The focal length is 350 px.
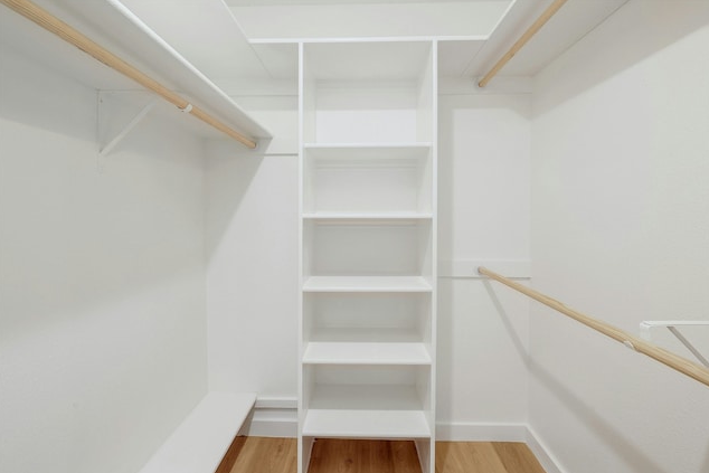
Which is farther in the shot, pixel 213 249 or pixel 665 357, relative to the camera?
pixel 213 249

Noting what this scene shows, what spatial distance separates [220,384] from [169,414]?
15.8 inches

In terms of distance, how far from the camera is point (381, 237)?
74.5 inches

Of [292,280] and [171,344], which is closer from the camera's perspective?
[171,344]

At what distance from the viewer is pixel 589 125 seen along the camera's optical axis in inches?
54.2

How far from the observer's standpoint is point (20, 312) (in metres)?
0.89

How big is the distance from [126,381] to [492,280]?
5.71 feet

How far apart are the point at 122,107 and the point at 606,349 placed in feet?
6.44

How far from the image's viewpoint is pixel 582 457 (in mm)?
1425

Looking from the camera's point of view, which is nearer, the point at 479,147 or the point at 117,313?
the point at 117,313

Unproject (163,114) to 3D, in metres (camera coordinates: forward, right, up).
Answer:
(1.40, -0.78, 0.50)

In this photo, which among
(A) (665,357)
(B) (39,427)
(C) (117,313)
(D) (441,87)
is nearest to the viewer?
(A) (665,357)

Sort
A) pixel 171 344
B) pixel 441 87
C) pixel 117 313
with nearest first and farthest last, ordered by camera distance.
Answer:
1. pixel 117 313
2. pixel 171 344
3. pixel 441 87

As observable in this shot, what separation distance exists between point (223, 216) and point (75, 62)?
1022 mm

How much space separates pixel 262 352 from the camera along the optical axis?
1.94 metres

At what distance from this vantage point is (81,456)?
3.53 feet

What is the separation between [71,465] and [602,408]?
71.3 inches

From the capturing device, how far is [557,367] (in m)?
1.61

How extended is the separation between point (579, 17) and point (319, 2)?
4.15 feet

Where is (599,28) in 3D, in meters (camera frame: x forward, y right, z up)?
(1.33, 0.94, 0.79)

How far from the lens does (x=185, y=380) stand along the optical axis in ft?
5.53

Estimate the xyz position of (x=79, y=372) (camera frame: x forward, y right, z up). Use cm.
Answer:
(107, -85, -42)

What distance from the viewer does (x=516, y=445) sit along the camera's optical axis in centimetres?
187
